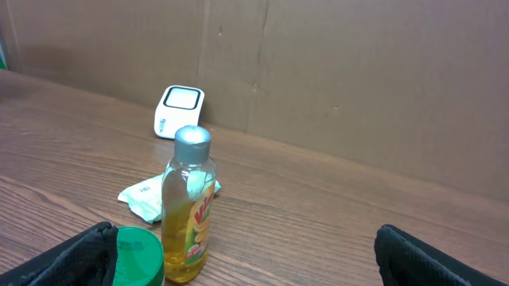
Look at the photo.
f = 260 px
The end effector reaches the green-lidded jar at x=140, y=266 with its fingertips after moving 83 mm left, 91 mm down and 61 mm forward.
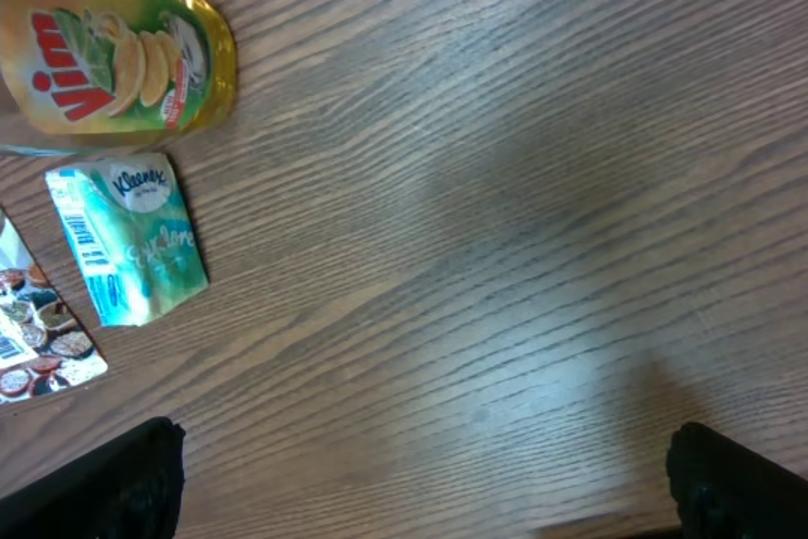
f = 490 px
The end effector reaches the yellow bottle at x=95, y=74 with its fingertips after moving 110 mm left, 63 mm up and 92 mm forward.
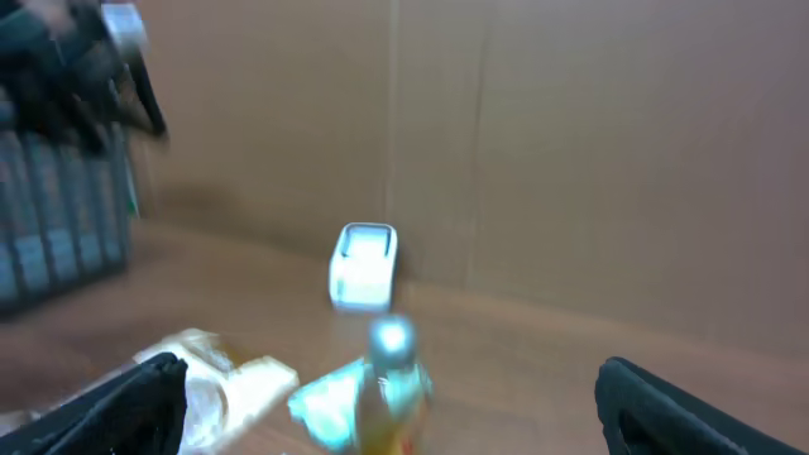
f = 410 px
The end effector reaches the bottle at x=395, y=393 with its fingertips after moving 4 mm left, 132 mm down and 118 mm forward.
